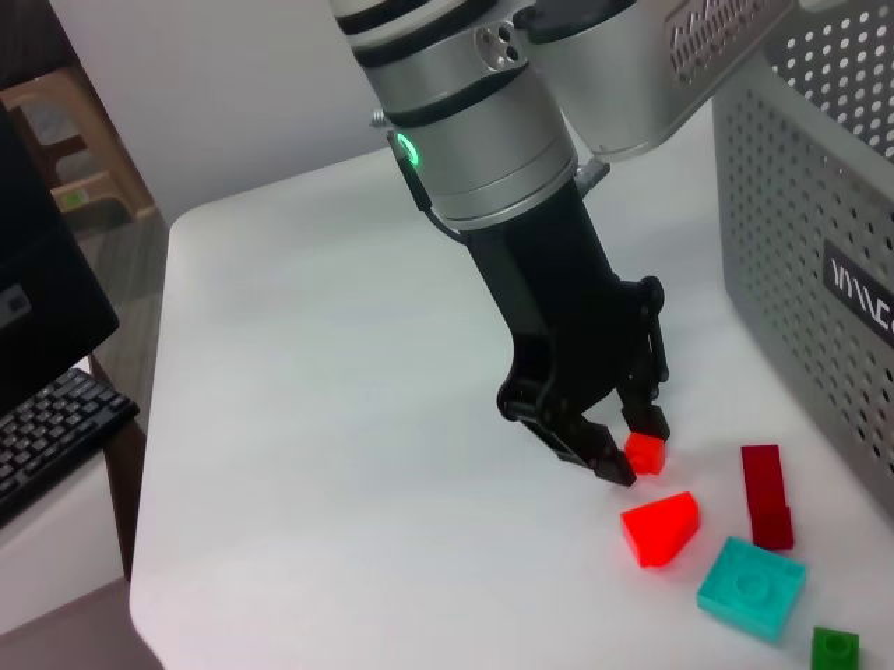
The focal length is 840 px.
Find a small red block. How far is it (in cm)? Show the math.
Pixel: (643, 452)
Endpoints: (626, 454), (665, 454)
Apparent span = 665 - 626 = 39 px
Physical span ≈ 1.7 cm
Distance = focal length × physical span / apparent span = 840 × 1.7 / 39 = 36.6 cm
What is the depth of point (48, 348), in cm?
74.7
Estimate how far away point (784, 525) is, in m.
0.346
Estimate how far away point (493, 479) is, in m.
0.410
